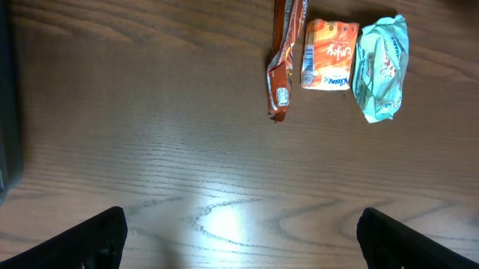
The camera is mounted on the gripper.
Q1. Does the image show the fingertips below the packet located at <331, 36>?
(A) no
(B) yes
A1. (B) yes

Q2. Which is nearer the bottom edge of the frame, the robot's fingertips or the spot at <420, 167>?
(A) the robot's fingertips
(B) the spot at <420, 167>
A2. (A) the robot's fingertips

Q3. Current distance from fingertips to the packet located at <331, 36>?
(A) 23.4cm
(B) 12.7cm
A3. (A) 23.4cm

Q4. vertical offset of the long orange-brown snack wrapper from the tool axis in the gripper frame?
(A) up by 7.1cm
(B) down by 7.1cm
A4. (A) up by 7.1cm

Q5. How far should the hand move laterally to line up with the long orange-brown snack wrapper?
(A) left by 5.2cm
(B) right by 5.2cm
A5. (B) right by 5.2cm

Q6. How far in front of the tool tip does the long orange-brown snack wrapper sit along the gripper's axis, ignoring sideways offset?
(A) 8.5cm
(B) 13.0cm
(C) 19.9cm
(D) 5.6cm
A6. (C) 19.9cm

